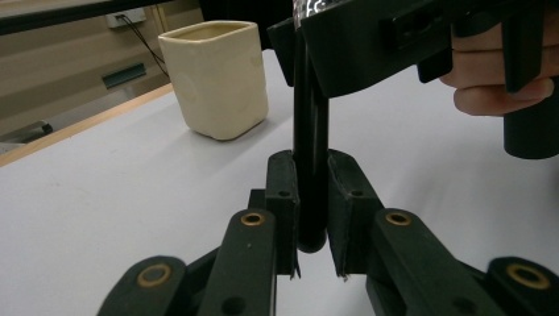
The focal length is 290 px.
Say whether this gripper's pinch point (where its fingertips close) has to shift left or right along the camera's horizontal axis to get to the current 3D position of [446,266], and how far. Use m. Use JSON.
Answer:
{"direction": "right", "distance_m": 0.022}

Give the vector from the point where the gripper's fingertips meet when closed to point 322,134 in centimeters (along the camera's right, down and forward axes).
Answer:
(0.3, -1.4, -3.1)

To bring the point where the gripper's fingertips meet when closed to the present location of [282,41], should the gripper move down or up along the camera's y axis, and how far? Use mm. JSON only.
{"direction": "up", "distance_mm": 52}

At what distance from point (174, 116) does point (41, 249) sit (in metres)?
0.21

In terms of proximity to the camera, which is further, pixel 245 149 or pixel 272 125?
pixel 272 125

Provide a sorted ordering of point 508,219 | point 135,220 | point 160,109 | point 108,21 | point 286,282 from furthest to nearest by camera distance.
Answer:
1. point 108,21
2. point 160,109
3. point 135,220
4. point 508,219
5. point 286,282

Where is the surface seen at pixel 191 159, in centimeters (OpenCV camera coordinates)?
(-9.1, 0.2, 29.4)

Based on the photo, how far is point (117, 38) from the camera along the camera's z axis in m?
1.29

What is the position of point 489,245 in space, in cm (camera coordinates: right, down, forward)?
(13.3, 5.5, 17.9)

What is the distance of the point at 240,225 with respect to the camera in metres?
0.07

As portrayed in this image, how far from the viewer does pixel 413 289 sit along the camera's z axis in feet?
0.17

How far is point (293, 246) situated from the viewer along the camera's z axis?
0.08 metres

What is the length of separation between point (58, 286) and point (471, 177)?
0.31 metres

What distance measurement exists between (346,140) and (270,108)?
121mm

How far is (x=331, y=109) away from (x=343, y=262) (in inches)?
11.49

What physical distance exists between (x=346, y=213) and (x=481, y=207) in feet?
0.60

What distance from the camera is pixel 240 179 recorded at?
259 millimetres

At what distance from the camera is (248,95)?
0.30 m

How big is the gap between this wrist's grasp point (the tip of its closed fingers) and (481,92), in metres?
0.11

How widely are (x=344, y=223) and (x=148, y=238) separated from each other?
0.604 ft

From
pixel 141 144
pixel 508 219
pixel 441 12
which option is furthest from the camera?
pixel 141 144

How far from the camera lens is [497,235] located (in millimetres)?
185

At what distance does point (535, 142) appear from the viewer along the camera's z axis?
6.20 inches

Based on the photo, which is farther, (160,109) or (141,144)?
(160,109)

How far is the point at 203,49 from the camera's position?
0.25 meters

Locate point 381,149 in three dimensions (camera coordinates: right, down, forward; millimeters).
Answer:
(98, -8, 274)

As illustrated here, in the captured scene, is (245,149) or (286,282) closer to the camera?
(286,282)
